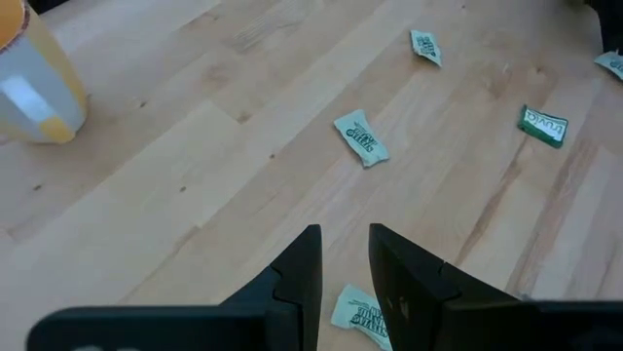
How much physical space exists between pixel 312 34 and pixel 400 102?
134mm

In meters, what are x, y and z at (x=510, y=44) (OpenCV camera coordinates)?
(0.260, -0.177, 0.413)

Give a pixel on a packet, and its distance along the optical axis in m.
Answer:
(361, 312), 0.252 m

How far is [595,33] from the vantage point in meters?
0.445

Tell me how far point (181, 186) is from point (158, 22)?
8.17 inches

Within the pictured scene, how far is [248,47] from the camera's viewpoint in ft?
1.168

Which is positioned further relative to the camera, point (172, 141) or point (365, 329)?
point (172, 141)

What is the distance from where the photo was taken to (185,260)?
254 mm

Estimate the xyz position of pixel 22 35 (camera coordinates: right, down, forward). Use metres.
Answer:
(-0.189, -0.093, 0.203)

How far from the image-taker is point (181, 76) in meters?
0.328

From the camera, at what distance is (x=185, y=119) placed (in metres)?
0.307

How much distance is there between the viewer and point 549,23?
442 mm

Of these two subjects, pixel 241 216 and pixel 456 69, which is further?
pixel 456 69

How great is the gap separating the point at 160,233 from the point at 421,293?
24.7 cm

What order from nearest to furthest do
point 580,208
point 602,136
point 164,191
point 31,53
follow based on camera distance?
1. point 31,53
2. point 164,191
3. point 580,208
4. point 602,136

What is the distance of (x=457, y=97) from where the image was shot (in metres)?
0.362

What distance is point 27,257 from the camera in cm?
24.1

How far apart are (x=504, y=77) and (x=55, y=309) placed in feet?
1.653
